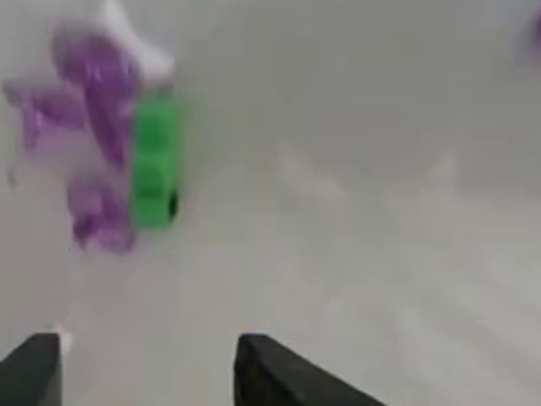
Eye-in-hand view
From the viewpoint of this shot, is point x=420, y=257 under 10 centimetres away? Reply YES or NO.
NO
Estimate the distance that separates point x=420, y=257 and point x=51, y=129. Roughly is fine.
10 centimetres
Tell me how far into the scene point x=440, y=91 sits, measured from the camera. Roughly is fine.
18 centimetres
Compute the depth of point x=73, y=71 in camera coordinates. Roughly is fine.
18 centimetres
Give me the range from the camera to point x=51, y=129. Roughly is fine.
19 centimetres
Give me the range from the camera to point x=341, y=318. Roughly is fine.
20 centimetres
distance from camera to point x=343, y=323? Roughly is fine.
20 centimetres
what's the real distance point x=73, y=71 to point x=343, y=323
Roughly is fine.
10 centimetres
